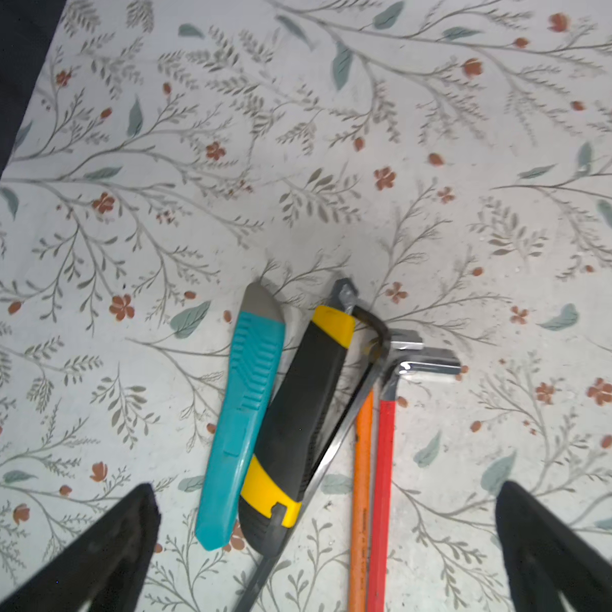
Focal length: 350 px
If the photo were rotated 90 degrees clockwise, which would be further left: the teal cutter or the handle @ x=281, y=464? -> the handle
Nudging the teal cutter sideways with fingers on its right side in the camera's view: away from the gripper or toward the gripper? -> away from the gripper
